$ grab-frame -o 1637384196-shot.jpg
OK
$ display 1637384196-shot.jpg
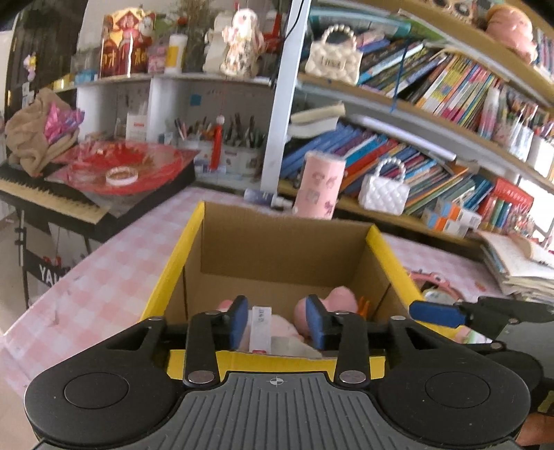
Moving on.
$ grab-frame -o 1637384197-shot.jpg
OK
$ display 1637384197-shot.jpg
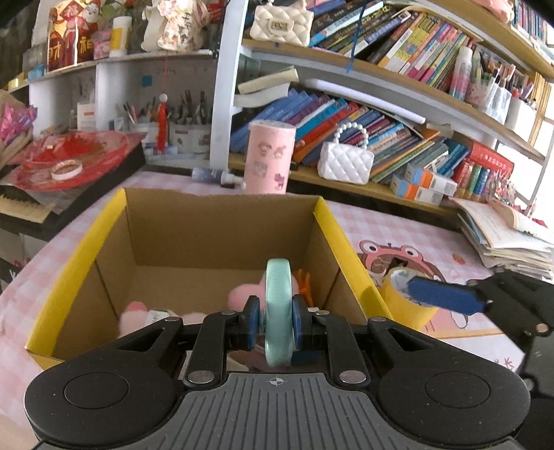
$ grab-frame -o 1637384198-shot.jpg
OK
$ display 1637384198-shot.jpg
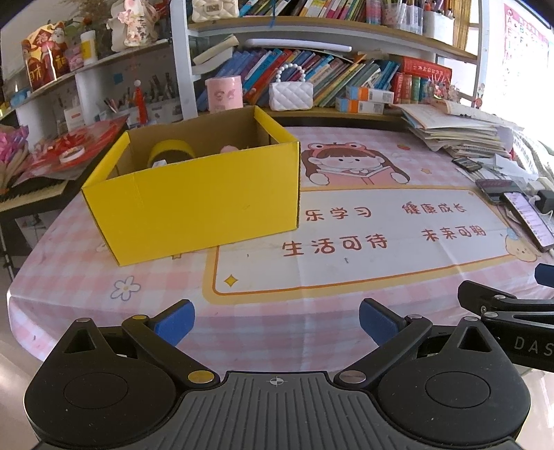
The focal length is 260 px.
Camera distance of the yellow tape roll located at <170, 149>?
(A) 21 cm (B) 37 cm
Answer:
(B) 37 cm
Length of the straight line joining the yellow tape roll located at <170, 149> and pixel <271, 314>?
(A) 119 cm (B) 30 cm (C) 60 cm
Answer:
(B) 30 cm
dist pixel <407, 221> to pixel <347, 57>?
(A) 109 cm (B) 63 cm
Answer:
(B) 63 cm
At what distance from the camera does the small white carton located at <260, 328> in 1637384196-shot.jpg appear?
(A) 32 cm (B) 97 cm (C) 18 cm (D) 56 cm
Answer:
(C) 18 cm
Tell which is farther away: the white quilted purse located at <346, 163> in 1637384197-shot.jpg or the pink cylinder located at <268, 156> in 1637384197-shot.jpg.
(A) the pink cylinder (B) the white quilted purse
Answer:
(B) the white quilted purse
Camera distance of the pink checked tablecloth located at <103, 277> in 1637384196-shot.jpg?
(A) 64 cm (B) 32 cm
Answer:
(B) 32 cm
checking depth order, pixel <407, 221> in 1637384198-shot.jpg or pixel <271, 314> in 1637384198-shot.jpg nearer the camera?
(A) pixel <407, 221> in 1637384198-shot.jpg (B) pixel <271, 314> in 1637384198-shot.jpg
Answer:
(B) pixel <271, 314> in 1637384198-shot.jpg
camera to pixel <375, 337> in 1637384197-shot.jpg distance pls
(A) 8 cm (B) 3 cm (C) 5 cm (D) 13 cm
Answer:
(A) 8 cm
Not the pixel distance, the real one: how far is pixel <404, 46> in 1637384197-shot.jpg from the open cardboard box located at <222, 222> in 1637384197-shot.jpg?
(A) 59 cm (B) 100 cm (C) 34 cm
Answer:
(A) 59 cm
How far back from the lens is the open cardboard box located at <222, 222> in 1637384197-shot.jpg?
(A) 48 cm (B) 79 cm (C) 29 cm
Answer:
(C) 29 cm
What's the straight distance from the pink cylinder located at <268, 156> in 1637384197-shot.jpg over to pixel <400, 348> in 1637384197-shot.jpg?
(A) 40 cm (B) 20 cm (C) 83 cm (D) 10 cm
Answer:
(A) 40 cm
